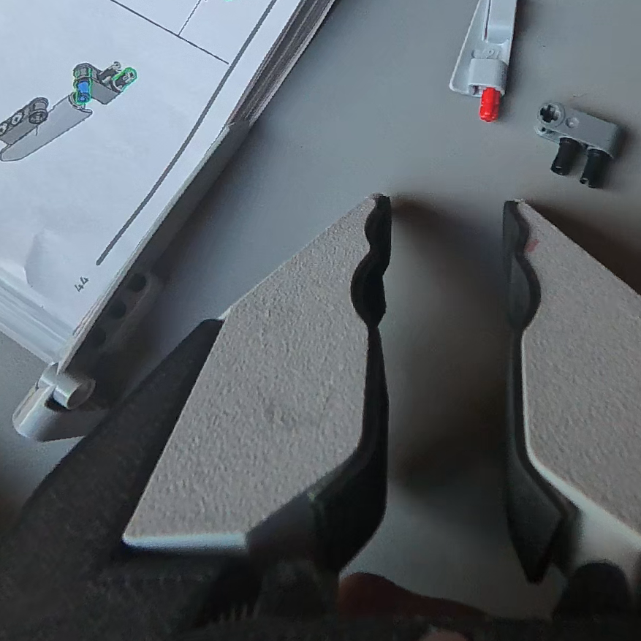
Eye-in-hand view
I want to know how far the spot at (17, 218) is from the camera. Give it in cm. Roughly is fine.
around 17 cm

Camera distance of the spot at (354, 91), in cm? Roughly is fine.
around 16 cm

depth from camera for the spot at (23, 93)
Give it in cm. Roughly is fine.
around 18 cm

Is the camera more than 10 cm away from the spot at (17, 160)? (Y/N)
Y

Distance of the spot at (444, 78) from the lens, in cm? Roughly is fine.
around 15 cm

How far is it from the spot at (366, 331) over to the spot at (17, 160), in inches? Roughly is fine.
around 5 in

